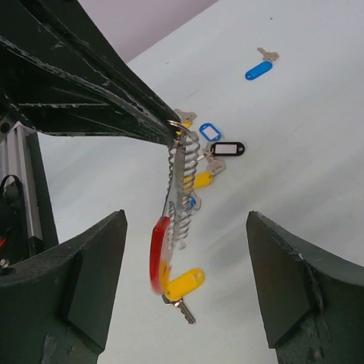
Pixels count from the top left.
fingers to the black-tagged key at (229,148) how far
28.0cm
Tell me the along-axis distance from the gripper's tips to the blue-outlined tag at (209,131).
26.7cm
Find the left/right offset of the blue-outlined tag at (209,131) relative to the tips of the gripper.
3.4cm to the right
